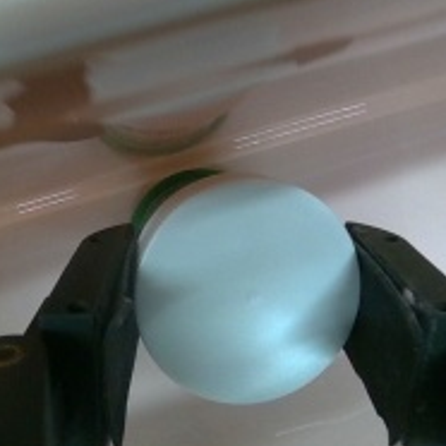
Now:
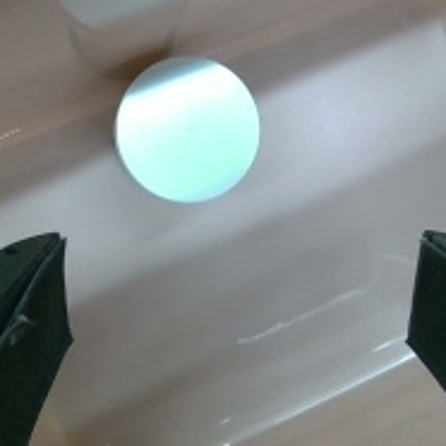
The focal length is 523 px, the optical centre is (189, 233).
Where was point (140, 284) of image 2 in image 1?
[150, 418]
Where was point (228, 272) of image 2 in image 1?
[268, 414]
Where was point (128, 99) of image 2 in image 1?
[148, 230]
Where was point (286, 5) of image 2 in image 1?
[388, 73]
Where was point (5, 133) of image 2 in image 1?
out of view
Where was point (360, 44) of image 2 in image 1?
out of view
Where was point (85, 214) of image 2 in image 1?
hidden
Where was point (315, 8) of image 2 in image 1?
[426, 79]
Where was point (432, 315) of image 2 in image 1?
on the gripper
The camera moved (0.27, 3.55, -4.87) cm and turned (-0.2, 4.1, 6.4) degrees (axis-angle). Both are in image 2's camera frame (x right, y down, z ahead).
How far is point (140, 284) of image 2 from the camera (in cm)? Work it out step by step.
Same point in image 1: (150, 418)
Lens distortion: small
Without the rotation = (150, 418) rotated by (0.2, -4.1, -6.4) degrees = (133, 422)
Shift in y = 422 − 284 = 138 px
Pixels from centre = 422 − 233 = 189 px
Depth = (focal length × move down − pixels from centre × move ahead) ÷ shift = (523 × 3.55 − 189 × (-4.87)) ÷ 138 = (1856.65 − (-920.43)) ÷ 138 = 2777.08 ÷ 138 = 20.1 cm
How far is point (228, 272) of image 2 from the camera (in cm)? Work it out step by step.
Same point in image 1: (268, 414)
Lens distortion: small
Without the rotation = (268, 414) rotated by (0.2, -4.1, -6.4) degrees = (249, 403)
Shift in y = 403 − 272 = 131 px
Pixels from centre = 403 − 233 = 170 px
Depth = (focal length × move down − pixels from centre × move ahead) ÷ shift = (523 × 3.55 − 170 × (-4.87)) ÷ 131 = (1856.65 − (-827.9)) ÷ 131 = 2684.55 ÷ 131 = 20.5 cm
